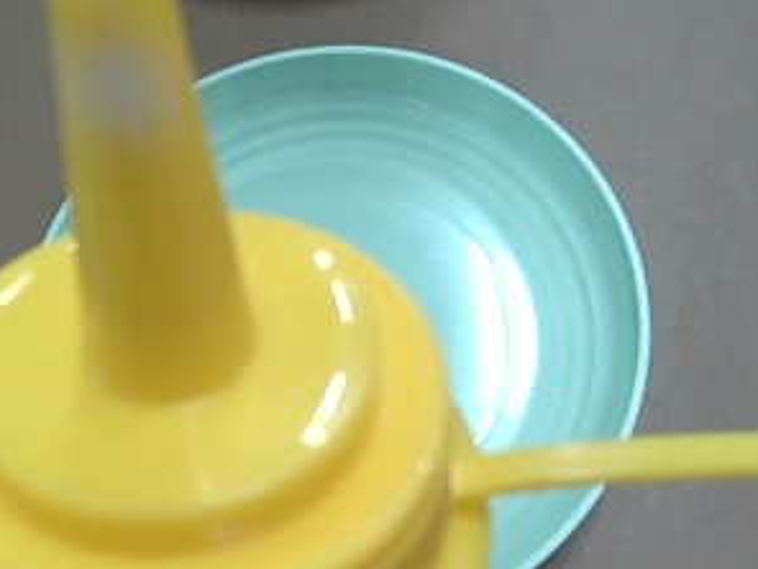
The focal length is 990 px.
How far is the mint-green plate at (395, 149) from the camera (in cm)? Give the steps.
Real size ≈ 16.6 cm
Opposite edges: (281, 54), (638, 401)
Size in the image = √((638 − 281)² + (401 − 54)²) = 498 px
Depth = focal length × real size ÷ size in the image = 990 × 16.6 ÷ 498 = 33.0 cm
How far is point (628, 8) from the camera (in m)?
0.362
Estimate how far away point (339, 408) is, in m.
0.067
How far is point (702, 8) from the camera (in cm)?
35.9
